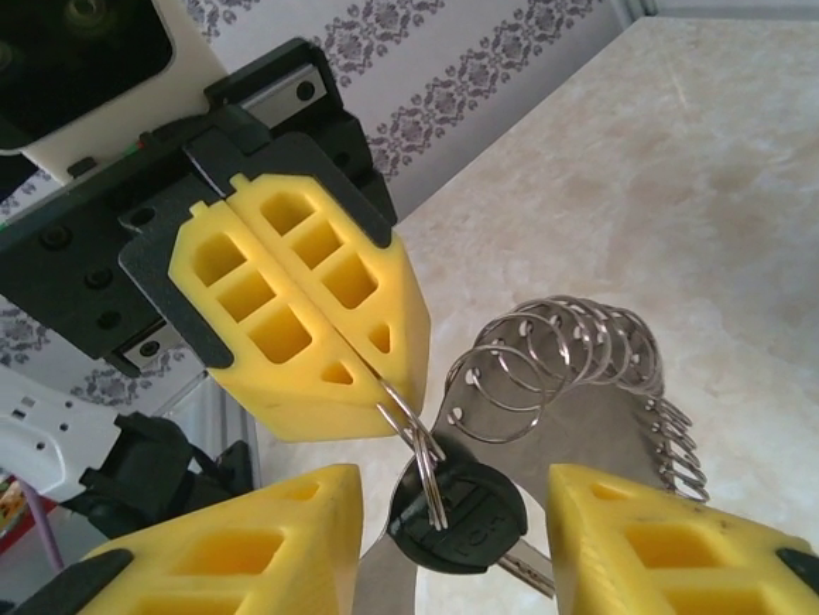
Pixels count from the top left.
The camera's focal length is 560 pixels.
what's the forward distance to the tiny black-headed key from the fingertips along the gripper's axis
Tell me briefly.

Approximately 20 millimeters.

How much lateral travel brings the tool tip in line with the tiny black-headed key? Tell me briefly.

Probably 7 millimeters to the right.

